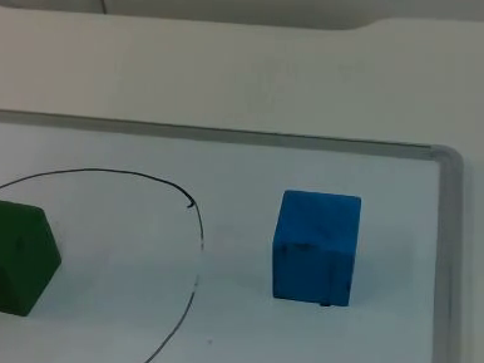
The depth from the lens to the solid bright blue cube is 452mm.
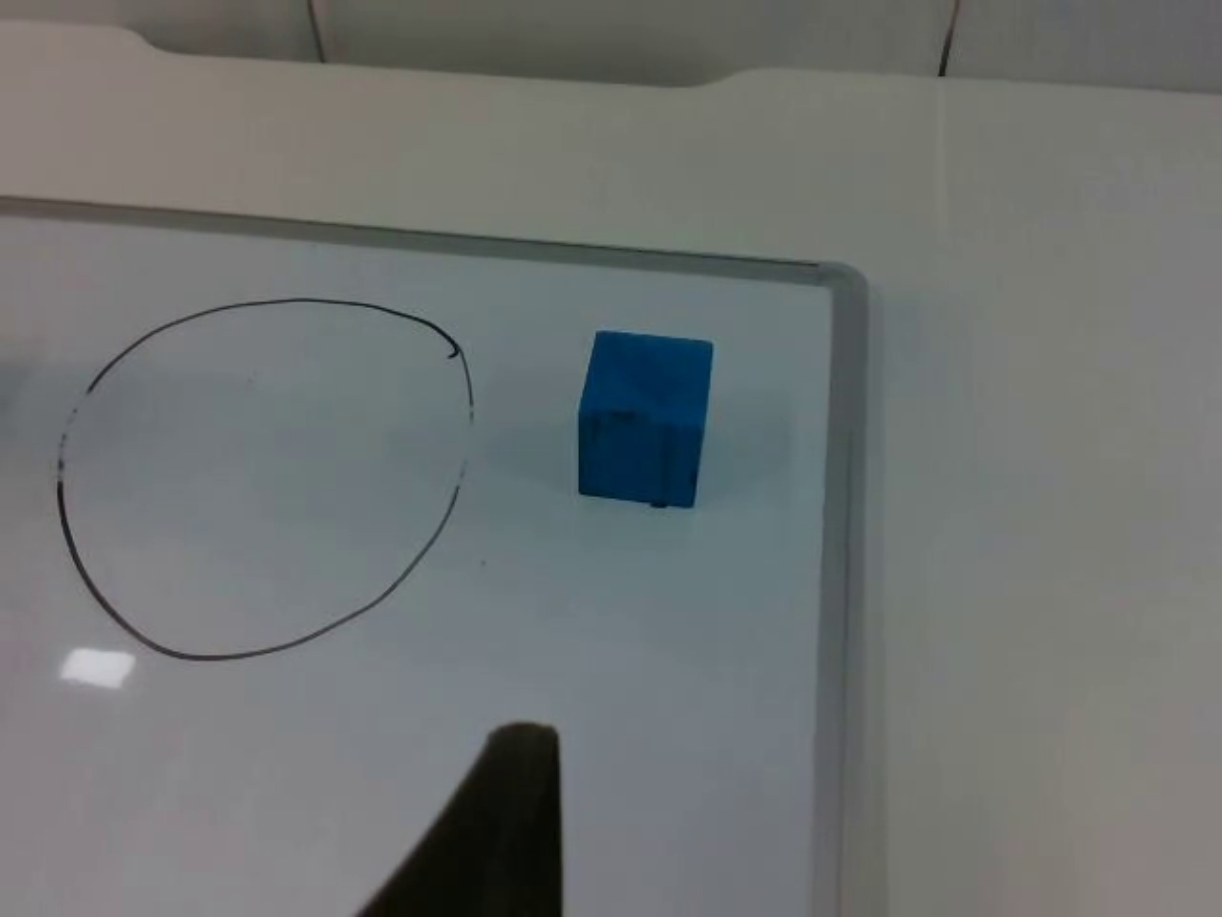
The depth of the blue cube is 452mm.
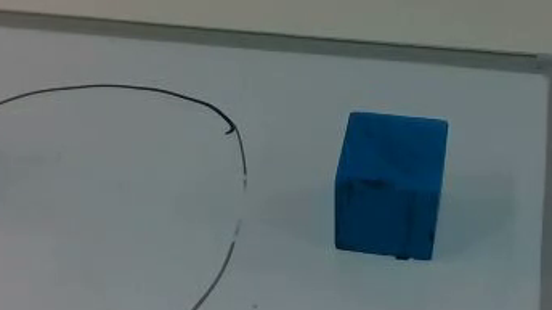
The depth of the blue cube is 452mm.
